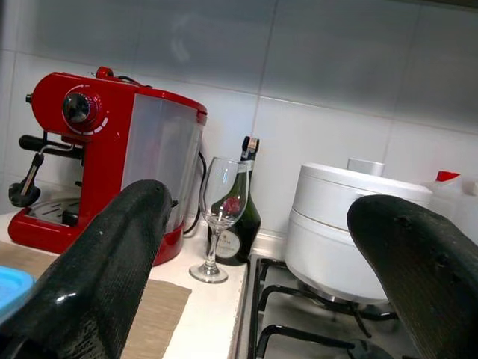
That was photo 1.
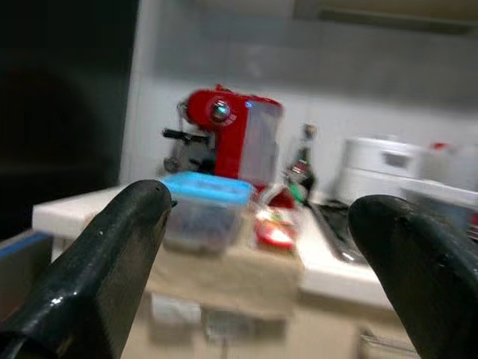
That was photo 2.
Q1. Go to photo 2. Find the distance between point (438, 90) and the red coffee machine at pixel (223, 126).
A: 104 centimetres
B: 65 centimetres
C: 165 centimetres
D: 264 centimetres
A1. B

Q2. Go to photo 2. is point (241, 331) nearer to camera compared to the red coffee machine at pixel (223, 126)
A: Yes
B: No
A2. A

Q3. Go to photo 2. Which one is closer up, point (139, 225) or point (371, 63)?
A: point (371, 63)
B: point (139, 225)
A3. B

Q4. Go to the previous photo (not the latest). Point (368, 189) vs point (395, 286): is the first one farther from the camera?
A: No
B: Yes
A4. B

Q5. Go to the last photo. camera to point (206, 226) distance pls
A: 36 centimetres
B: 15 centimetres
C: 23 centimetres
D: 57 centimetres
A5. A

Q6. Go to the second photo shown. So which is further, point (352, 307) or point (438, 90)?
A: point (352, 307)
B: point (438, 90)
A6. B

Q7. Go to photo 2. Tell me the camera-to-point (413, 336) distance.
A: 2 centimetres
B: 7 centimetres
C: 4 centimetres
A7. B

